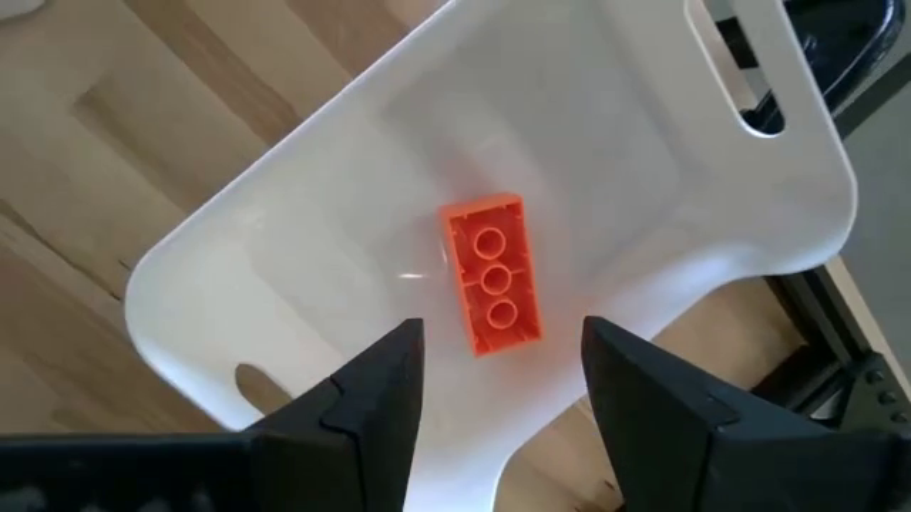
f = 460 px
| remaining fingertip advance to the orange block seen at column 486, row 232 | 9 centimetres |
